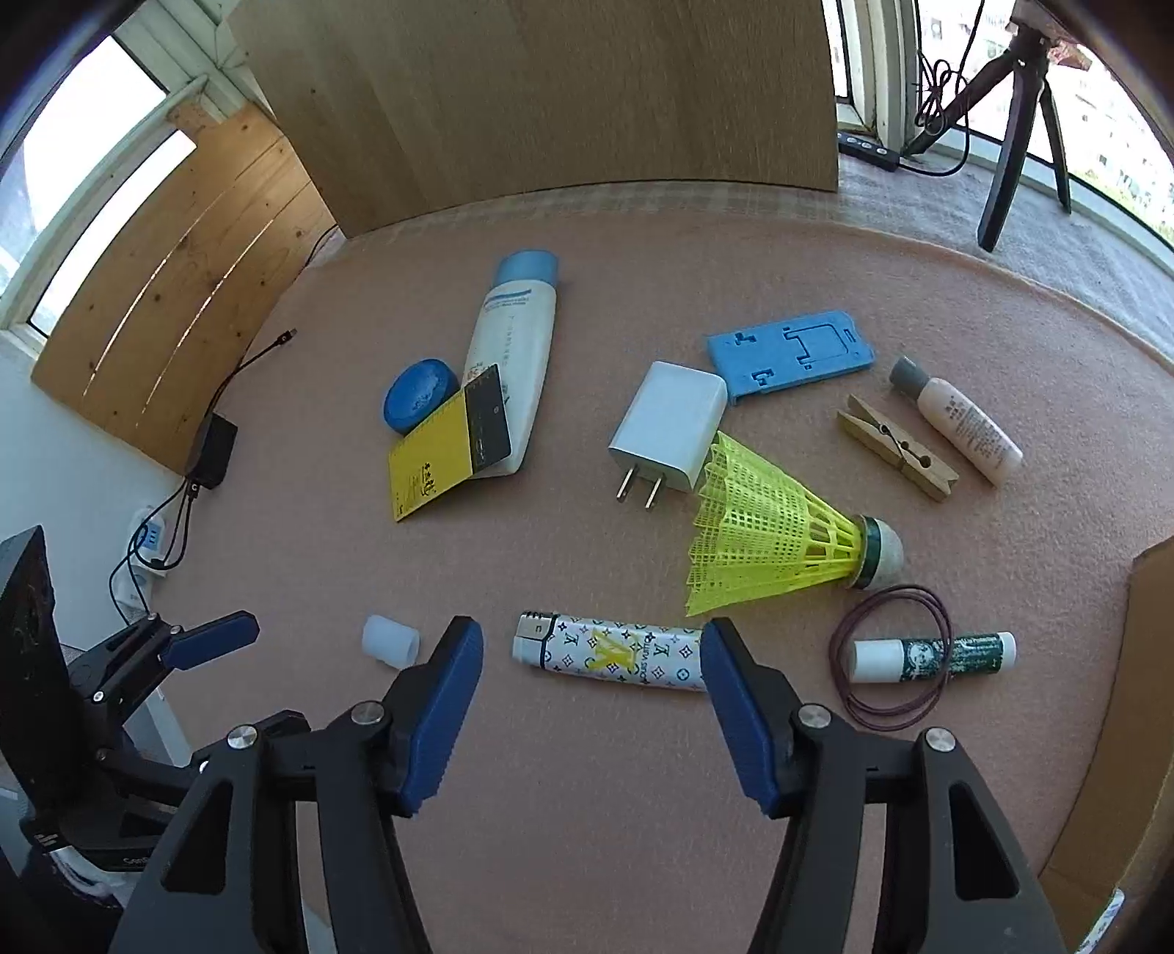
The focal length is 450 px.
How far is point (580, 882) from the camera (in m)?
0.14
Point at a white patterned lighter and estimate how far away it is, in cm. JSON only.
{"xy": [637, 654], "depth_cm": 16.1}
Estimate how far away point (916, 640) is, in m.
0.13
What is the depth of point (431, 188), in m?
0.35
